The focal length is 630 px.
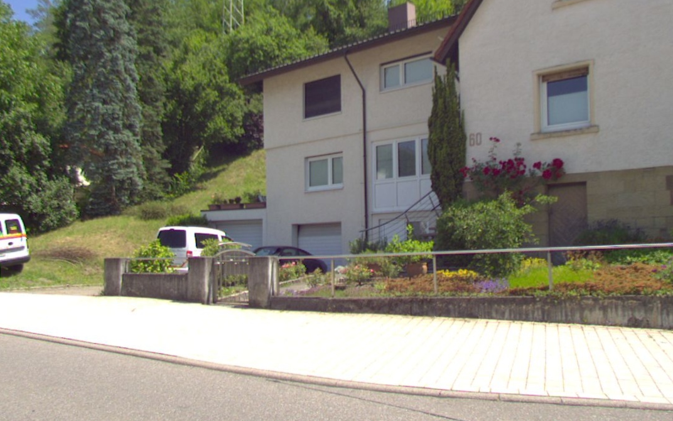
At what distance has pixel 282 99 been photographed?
2310cm

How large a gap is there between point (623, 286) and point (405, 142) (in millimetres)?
11200

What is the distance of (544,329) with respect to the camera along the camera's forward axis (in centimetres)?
866

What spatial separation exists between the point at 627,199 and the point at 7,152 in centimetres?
2502

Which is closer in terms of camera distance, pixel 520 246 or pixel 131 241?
pixel 520 246

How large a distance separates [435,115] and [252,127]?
21228 mm

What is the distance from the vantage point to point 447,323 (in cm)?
927

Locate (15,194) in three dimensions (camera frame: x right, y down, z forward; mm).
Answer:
(-13920, -664, 26545)

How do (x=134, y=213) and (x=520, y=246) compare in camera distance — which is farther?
(x=134, y=213)

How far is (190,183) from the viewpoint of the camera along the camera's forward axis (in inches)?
1440

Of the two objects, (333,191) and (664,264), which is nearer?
(664,264)

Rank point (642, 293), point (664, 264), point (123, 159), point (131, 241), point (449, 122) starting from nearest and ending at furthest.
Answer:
point (642, 293) < point (664, 264) < point (449, 122) < point (131, 241) < point (123, 159)

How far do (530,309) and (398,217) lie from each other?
10.5 metres

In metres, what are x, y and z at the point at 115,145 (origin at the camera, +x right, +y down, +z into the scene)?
(-10.24, -2.92, 28.61)

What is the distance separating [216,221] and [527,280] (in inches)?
638

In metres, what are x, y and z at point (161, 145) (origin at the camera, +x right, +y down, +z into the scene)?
(-9.25, -3.34, 32.71)

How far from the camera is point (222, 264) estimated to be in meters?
12.1

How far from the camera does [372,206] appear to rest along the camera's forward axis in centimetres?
2039

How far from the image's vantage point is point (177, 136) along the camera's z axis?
35.1 meters

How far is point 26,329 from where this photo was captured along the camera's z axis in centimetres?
964

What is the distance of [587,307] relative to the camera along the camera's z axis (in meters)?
9.13

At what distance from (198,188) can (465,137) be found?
2309cm

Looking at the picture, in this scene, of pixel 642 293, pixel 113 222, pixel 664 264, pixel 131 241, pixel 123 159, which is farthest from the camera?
pixel 123 159
